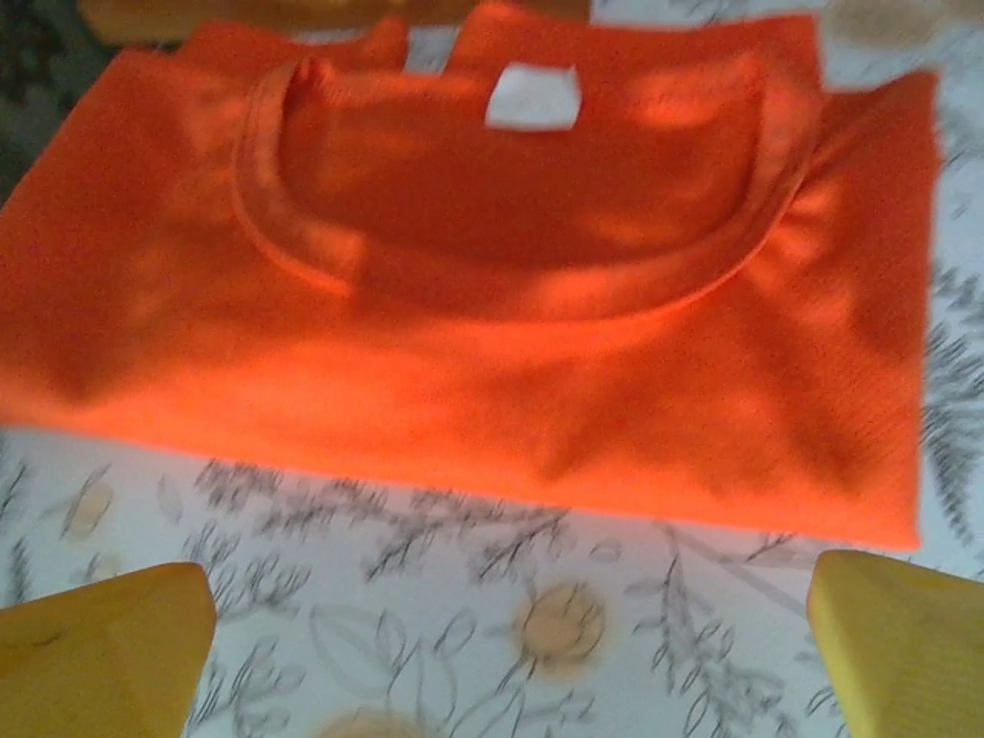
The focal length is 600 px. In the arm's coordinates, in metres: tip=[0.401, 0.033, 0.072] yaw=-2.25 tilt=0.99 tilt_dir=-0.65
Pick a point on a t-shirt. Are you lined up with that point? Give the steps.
T-shirt: at (640, 311)
Where the gripper would land, going straight down: (519, 633)
Error right in the picture ≈ 0.031 m
Error up in the picture ≈ 0.065 m
Picture right, in the arm's axes = (cos(yaw), sin(yaw)) = (cos(-2.25), sin(-2.25)) = (-0.628, -0.778)
Picture up, in the arm's axes = (-sin(yaw), cos(yaw)) = (0.778, -0.628)
Move = error right · picture right + error up · picture up = 0.031 · (-0.628, -0.778) + 0.065 · (0.778, -0.628) = (0.031, -0.065) m
Target = tip + move = (0.401, 0.033) + (0.031, -0.065) = (0.432, -0.032) m
Distance to move = √(0.031² + (-0.065)²) = 0.072 m
Lined up (within 0.02 m)? 0.072 ≥ 0.02, so no
